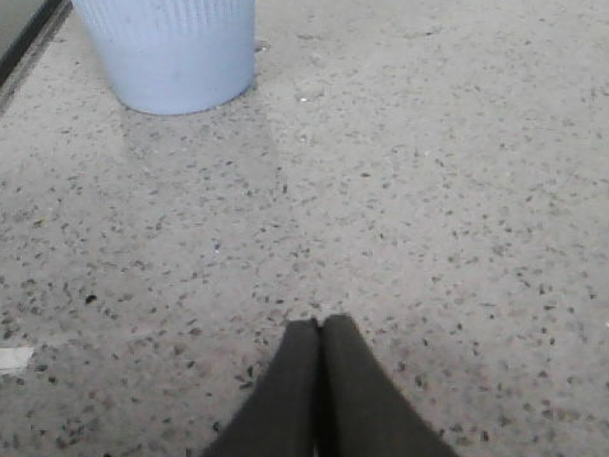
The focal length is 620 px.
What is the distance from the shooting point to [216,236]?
18.4 cm

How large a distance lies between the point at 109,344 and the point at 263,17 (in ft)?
0.643

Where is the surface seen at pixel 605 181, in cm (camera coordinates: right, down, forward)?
(9.3, -1.4, 19.1)

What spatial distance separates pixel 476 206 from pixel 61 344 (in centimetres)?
12.0

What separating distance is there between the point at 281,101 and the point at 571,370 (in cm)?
14.4

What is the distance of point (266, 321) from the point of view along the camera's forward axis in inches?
6.28

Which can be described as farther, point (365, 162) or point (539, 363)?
point (365, 162)

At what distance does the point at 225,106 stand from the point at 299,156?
46 millimetres

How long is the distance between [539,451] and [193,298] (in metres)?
0.090

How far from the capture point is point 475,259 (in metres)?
0.170

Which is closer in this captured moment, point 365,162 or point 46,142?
point 365,162

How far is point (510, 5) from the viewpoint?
0.292m

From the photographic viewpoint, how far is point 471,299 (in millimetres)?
160

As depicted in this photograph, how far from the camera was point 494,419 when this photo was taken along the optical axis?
135 millimetres

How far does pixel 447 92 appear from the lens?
0.236m

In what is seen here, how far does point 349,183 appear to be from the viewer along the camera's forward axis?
0.198 meters

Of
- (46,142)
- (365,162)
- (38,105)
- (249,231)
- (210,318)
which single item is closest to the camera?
(210,318)

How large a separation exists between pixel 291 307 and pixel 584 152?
0.369ft

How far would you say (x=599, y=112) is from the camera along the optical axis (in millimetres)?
219

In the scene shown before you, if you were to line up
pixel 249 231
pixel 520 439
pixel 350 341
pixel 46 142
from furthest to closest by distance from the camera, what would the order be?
1. pixel 46 142
2. pixel 249 231
3. pixel 520 439
4. pixel 350 341

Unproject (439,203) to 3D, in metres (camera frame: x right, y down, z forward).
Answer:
(0.041, -0.008, 0.188)

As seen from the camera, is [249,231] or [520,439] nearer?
[520,439]

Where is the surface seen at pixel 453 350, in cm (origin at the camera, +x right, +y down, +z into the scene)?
(3.5, 2.9, 14.9)
